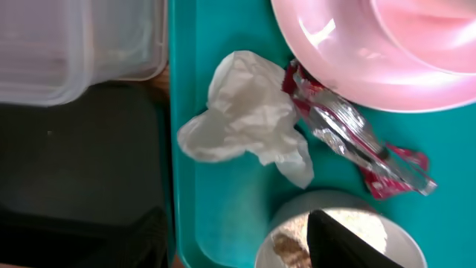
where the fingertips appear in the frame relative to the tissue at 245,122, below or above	below
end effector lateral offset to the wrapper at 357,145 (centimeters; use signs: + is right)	7
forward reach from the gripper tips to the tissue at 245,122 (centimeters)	7
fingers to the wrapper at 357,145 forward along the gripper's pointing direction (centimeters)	5
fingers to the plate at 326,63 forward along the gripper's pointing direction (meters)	0.10
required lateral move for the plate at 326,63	right
